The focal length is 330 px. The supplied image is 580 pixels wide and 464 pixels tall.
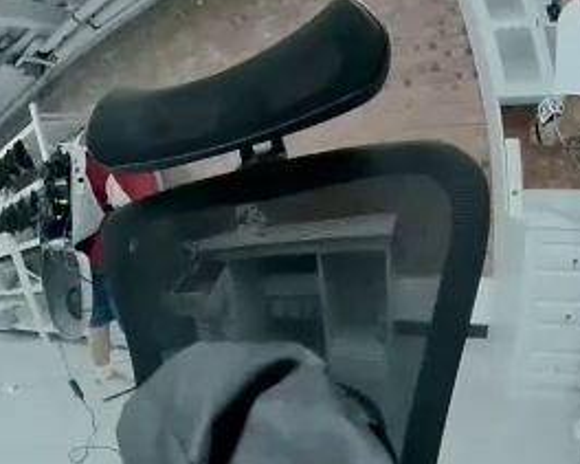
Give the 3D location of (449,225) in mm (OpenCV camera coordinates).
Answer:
(182, -13, 396)

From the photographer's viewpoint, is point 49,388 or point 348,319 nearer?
point 348,319

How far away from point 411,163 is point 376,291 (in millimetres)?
153

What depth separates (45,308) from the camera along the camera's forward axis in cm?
253.9

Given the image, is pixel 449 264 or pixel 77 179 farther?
pixel 77 179

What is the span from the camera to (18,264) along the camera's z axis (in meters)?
2.351

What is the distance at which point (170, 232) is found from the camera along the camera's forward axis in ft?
1.560

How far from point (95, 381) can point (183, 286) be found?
1.835m

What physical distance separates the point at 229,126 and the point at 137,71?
8.096 ft

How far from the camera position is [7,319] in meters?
2.612

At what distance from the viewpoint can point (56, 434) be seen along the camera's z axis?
1178 mm

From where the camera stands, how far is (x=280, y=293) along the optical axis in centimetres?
44.0

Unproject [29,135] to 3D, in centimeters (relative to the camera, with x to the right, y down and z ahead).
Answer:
(-183.8, -85.4, 201.2)

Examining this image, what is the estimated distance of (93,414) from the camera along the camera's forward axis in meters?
1.359

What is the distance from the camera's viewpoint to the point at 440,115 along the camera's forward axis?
1.847 m

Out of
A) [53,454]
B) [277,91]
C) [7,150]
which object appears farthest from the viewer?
[7,150]

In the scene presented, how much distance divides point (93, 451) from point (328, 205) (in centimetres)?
149.9
